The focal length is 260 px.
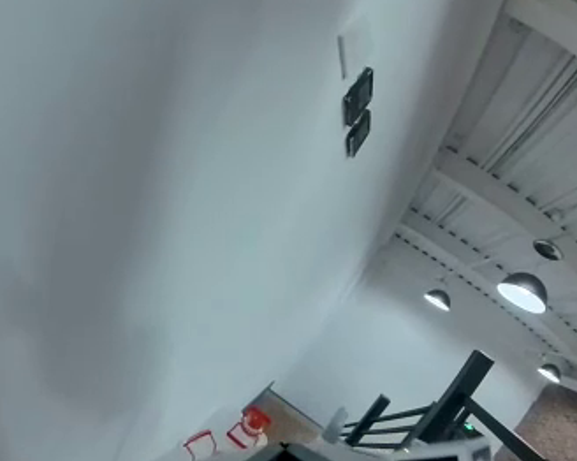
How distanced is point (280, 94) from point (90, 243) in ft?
0.880

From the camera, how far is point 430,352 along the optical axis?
4199mm

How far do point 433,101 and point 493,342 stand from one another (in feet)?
16.508

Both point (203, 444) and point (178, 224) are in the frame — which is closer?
point (178, 224)

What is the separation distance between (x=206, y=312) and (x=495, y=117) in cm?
258.3

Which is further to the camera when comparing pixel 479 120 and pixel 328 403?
pixel 328 403

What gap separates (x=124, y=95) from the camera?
17.5 cm

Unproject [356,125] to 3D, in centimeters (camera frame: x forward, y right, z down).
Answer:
(58.9, 14.6, -23.6)

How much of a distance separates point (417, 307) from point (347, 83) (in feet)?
16.313

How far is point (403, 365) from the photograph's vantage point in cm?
421.2

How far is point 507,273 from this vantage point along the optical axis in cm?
347.5

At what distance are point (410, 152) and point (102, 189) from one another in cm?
161.4

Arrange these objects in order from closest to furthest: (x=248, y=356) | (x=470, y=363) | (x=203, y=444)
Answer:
(x=203, y=444), (x=248, y=356), (x=470, y=363)

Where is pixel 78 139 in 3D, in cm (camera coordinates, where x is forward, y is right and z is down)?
(15.9, -14.1, -7.0)

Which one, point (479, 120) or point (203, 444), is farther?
point (479, 120)

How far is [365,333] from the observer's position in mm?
4560

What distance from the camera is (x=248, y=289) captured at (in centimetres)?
55.4

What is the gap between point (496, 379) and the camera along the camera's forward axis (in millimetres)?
3780

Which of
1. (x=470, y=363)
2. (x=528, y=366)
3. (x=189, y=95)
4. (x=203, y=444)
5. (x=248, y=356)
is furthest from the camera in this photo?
(x=528, y=366)

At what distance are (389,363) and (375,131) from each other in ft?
15.499

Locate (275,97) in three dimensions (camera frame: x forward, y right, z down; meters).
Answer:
(0.326, -0.016, -0.163)

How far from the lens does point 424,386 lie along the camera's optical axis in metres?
3.997

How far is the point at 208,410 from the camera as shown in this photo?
2.461 ft
